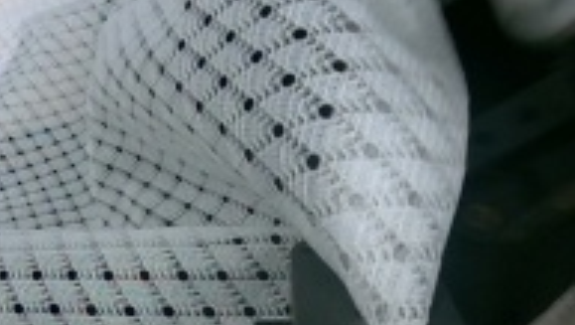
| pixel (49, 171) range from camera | 278mm |
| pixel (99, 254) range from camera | 114mm |
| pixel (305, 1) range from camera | 95mm |
